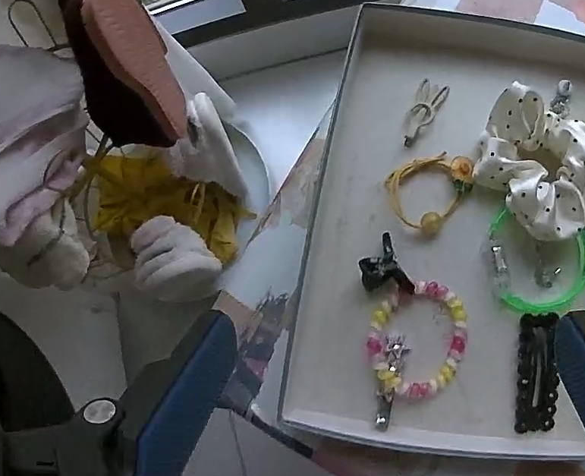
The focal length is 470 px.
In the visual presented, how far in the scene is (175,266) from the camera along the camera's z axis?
69.3cm

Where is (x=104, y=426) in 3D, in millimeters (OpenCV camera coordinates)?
(-37, 36, 80)

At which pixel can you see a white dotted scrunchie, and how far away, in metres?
(537, 156), 0.274 metres

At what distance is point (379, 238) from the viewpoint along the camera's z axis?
0.30 m

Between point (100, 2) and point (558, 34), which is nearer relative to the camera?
point (558, 34)

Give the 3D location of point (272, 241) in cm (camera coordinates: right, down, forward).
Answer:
(-1.4, 0.2, 33.3)

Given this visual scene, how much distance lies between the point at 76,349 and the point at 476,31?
2.678 feet

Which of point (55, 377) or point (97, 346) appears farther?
point (97, 346)

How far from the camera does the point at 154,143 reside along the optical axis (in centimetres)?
55.9

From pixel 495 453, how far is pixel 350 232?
170 mm

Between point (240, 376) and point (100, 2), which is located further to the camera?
point (100, 2)

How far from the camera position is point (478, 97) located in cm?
30.8

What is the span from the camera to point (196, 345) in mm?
105

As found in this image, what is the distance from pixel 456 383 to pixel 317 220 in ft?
0.45

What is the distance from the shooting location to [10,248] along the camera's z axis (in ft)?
1.49

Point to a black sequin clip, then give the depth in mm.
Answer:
[537, 374], 259 mm

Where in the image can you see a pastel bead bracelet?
(414, 351)

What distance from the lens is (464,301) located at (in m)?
0.28

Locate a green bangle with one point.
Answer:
[541,271]

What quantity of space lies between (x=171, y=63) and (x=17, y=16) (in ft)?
0.95

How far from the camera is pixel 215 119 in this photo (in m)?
0.75

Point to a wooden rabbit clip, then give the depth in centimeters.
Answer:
(422,113), 31.4 centimeters

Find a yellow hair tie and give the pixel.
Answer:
(422, 190)
